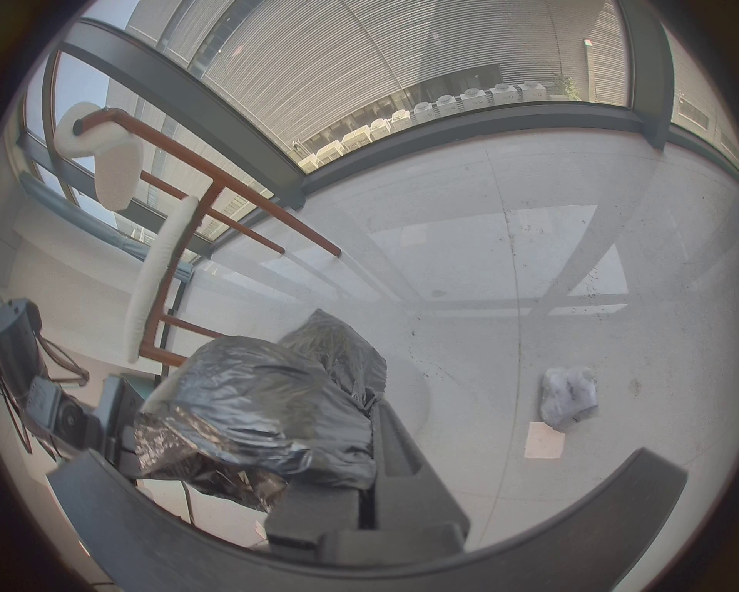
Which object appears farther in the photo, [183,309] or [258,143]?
[183,309]

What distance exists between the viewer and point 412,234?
19.64 inches

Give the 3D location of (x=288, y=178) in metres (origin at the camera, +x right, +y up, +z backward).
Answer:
(-0.354, 0.531, -0.783)

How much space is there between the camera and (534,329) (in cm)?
29.3

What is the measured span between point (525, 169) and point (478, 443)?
2.098 ft

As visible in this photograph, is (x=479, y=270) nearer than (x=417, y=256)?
Yes

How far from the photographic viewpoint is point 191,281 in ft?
6.155

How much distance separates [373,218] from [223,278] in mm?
1167

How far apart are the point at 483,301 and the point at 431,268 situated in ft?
0.451

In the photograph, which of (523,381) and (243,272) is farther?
(243,272)

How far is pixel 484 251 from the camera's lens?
38.7cm

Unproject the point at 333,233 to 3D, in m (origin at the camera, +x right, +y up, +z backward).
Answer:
(-0.115, 0.219, -0.671)

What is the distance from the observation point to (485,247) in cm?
38.9

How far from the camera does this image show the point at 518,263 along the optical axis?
1.118 ft

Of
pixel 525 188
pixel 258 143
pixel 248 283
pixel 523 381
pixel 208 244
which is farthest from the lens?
pixel 208 244

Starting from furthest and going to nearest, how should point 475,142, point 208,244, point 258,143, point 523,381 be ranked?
point 208,244, point 258,143, point 475,142, point 523,381

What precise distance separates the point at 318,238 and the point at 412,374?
0.424 m

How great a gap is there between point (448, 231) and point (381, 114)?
1.674ft

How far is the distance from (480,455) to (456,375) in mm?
157

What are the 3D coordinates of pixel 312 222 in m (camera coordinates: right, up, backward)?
(-0.222, 0.304, -0.773)

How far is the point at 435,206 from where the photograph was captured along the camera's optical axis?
490 millimetres

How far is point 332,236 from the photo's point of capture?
2.196 ft

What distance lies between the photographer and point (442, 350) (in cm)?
37.2
